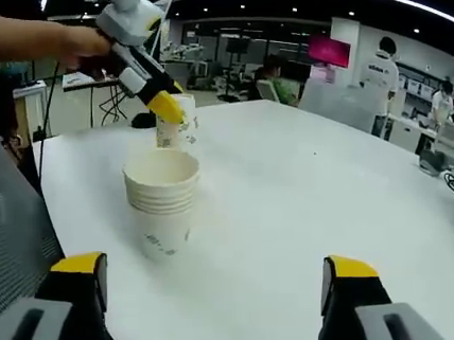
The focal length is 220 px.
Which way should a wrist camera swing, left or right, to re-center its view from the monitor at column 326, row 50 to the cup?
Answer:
left
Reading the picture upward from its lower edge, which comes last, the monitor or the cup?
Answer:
the monitor
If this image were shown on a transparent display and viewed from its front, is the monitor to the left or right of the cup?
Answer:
right
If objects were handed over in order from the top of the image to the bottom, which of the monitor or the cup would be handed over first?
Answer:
the monitor
